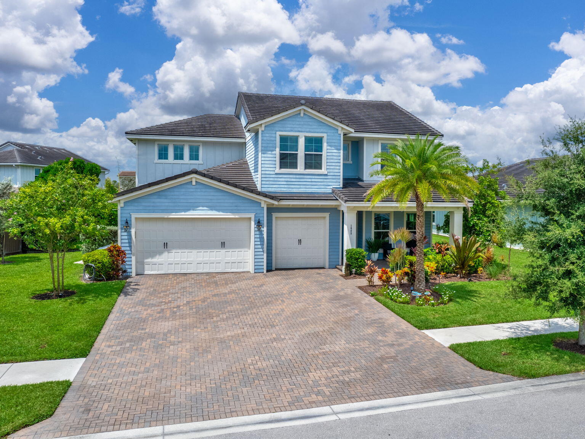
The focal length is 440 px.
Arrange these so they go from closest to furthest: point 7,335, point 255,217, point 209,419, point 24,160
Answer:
point 209,419, point 7,335, point 255,217, point 24,160

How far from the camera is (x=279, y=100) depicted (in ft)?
75.5

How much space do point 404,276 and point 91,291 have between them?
34.2ft

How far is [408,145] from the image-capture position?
13597mm

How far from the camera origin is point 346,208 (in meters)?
17.7

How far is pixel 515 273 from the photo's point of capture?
9.34 meters

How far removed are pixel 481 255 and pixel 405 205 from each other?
505 centimetres

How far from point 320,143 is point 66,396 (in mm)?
13843

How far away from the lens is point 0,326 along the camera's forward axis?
10966mm

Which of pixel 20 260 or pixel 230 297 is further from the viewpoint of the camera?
pixel 20 260

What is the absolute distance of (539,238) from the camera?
8.64 m

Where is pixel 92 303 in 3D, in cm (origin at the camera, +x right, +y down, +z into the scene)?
(-577, 242, 1317)

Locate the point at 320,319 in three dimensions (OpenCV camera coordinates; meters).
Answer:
(0.75, 2.67, 11.73)

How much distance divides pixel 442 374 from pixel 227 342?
15.5ft

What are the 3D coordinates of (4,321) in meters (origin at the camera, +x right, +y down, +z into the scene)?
(-7.05, 2.51, 11.34)

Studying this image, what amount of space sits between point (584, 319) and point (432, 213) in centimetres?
1281

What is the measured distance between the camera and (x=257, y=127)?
1857 centimetres

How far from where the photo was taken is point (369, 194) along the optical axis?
14.9 metres

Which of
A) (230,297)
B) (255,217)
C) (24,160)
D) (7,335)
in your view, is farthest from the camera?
(24,160)

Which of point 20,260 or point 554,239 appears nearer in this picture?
point 554,239

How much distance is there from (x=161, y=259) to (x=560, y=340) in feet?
44.7

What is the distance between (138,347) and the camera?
9837 mm

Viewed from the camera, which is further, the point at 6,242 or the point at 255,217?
the point at 6,242
